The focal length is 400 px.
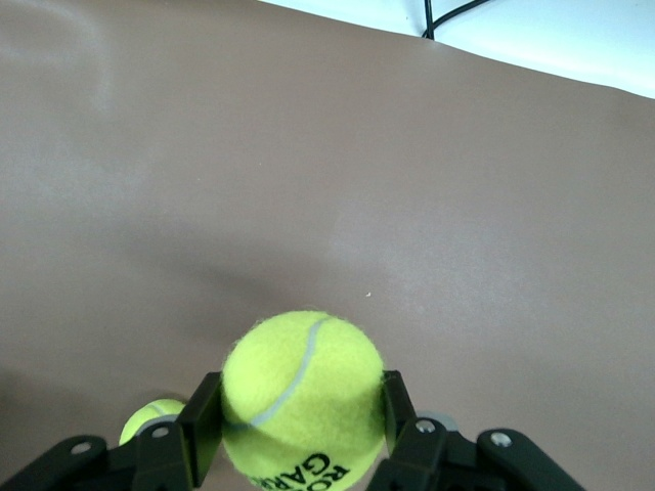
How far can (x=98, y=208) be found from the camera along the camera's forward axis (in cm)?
41.2

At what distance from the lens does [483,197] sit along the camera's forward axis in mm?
390

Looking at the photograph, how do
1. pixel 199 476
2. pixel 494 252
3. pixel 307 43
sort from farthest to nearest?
pixel 307 43 → pixel 494 252 → pixel 199 476

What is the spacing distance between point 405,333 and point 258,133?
0.824ft

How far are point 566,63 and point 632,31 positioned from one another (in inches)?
2.80

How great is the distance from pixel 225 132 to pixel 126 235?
149mm

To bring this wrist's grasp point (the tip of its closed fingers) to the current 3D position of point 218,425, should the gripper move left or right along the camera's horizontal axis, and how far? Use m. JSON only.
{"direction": "left", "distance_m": 0.029}

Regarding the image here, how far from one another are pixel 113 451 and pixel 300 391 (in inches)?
2.19

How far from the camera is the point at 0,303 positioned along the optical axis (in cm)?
41.2

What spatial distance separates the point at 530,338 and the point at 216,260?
318 mm

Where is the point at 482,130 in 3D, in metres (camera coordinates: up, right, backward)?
(0.117, 0.153, -0.395)

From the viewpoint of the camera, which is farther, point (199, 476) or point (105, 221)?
point (105, 221)

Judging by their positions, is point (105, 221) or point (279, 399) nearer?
point (279, 399)

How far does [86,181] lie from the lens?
1.361ft

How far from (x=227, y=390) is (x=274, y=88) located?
347 mm

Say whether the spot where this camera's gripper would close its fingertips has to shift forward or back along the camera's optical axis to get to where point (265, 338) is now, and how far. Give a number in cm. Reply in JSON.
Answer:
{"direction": "back", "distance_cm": 2.0}

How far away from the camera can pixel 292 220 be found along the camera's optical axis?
40.0 cm

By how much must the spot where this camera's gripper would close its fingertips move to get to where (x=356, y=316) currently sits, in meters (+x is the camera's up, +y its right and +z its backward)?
(-0.009, 0.037, -0.227)

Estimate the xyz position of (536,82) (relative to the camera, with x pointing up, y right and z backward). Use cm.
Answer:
(16.6, 20.8, -39.5)

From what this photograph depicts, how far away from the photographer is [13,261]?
414 millimetres

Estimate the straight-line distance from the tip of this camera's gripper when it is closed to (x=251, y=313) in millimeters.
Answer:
242

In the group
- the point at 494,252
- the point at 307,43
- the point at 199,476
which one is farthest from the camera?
the point at 307,43

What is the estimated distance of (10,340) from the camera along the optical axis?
1.343 ft

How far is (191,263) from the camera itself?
40.3cm

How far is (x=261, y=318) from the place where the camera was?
1.298 feet

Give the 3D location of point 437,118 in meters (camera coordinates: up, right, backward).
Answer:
(0.130, 0.108, -0.398)

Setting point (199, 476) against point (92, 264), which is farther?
point (92, 264)
